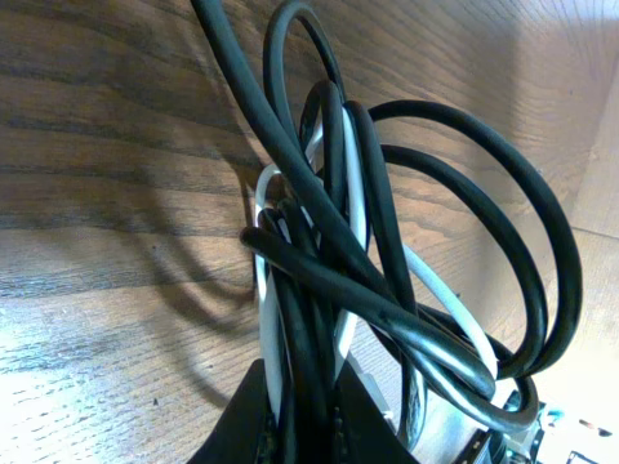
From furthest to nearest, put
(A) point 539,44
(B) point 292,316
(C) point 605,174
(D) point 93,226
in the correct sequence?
(C) point 605,174 > (A) point 539,44 > (D) point 93,226 > (B) point 292,316

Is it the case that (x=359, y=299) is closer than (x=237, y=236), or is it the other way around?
(x=359, y=299)

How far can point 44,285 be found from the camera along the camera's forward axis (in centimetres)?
9.6

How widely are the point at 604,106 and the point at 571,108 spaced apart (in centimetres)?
34.3

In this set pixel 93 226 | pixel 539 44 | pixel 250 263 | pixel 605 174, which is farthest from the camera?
pixel 605 174

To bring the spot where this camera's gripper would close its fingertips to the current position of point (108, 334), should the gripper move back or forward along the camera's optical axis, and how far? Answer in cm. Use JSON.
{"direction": "forward", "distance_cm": 1.8}

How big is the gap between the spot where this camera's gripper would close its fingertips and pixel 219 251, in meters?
0.06

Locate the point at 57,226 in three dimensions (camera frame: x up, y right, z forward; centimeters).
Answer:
(0.1, -5.8, 9.5)

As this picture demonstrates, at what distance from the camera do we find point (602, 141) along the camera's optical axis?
83.4cm

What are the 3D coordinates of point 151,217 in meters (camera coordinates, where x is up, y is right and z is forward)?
(0.004, -0.043, 0.114)

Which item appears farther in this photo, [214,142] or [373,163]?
[214,142]

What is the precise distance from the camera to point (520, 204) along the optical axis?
1.564 ft

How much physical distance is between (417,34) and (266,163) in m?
0.11

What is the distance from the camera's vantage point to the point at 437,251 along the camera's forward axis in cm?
30.3

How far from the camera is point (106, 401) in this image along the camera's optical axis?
11.8cm

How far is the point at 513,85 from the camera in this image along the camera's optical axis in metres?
0.34

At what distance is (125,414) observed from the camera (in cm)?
12.4

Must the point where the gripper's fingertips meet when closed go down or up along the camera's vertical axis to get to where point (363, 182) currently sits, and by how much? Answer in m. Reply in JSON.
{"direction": "up", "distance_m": 0.044}

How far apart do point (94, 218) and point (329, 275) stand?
0.07 metres

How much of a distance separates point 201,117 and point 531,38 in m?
0.34

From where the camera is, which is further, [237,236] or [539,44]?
[539,44]

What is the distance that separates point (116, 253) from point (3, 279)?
0.03m

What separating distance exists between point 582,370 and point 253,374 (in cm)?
104.3

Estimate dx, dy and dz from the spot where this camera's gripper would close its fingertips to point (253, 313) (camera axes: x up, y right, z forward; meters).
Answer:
(0.003, -0.019, 0.064)

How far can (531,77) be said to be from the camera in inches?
14.98

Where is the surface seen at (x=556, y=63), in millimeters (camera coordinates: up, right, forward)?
(176, 259, 439)

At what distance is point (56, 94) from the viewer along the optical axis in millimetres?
88
